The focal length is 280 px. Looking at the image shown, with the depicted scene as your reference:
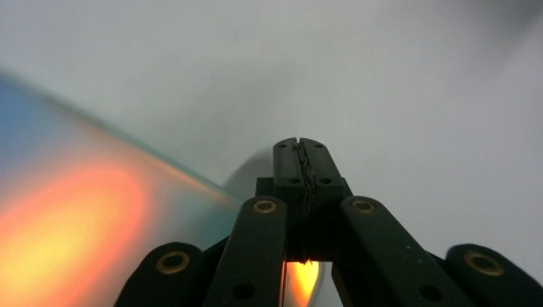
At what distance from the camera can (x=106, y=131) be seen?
0.347ft

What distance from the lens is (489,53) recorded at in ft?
0.542

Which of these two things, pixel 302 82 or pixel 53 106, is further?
pixel 302 82

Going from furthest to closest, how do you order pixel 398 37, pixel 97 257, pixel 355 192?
pixel 398 37
pixel 355 192
pixel 97 257

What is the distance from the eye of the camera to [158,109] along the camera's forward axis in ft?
0.370

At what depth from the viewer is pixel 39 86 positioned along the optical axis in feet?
0.352

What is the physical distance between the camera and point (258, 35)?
13.7cm

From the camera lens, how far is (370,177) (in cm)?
12.0

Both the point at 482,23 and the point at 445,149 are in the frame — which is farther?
the point at 482,23

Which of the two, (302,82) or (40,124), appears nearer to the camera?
(40,124)

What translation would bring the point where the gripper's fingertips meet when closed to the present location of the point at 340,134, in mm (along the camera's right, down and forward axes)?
(21, -16, 11)

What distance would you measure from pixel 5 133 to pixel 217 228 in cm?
8.2

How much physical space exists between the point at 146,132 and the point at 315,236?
0.076m

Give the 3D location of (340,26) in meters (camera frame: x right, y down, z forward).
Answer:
(0.037, -0.069, 0.150)

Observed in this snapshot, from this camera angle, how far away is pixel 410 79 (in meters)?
0.145

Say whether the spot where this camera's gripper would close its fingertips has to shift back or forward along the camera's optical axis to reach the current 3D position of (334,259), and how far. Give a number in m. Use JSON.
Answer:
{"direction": "back", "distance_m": 0.038}

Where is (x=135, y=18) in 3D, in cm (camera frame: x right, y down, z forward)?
(-6.3, -6.2, 12.7)

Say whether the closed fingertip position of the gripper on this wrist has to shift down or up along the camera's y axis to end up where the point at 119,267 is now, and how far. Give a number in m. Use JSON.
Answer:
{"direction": "down", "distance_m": 0.030}

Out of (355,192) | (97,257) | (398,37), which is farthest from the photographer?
(398,37)

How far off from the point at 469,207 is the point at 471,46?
4.03 inches

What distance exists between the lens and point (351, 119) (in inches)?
5.07

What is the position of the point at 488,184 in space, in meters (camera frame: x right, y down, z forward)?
(0.102, 0.015, 0.130)

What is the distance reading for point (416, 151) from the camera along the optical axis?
12.9 cm

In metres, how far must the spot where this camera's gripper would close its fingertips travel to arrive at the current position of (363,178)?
0.030

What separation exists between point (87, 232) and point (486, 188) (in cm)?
16.6

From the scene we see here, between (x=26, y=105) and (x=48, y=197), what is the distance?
3.8cm
